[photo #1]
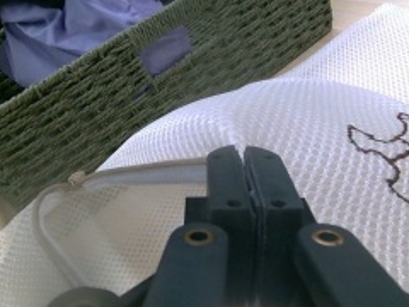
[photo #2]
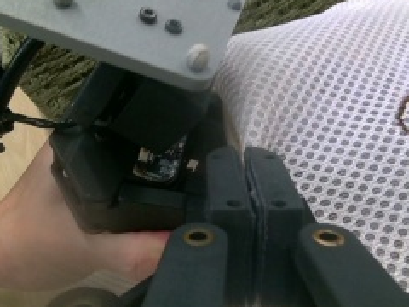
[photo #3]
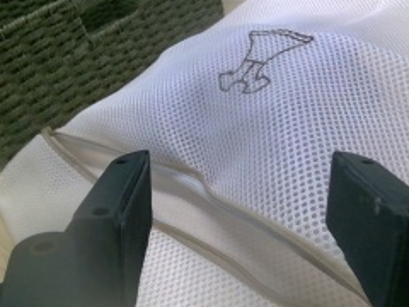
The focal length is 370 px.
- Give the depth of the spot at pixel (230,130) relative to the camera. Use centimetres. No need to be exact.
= 24
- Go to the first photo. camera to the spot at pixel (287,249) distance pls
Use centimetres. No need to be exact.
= 8
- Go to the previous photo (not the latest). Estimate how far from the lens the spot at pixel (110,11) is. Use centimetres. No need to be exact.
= 9
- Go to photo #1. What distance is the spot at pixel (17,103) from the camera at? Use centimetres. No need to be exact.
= 26
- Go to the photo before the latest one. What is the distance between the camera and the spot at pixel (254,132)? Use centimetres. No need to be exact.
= 15
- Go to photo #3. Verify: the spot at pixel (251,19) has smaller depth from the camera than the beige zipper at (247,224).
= no
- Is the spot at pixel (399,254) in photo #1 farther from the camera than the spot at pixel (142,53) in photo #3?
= no
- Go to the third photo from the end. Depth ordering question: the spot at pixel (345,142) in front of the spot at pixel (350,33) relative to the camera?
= yes
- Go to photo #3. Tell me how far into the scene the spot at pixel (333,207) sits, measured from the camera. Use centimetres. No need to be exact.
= 10
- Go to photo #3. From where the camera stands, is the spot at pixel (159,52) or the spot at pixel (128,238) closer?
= spot at pixel (128,238)
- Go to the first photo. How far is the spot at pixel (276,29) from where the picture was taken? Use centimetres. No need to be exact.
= 37
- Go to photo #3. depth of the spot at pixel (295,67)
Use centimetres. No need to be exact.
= 25
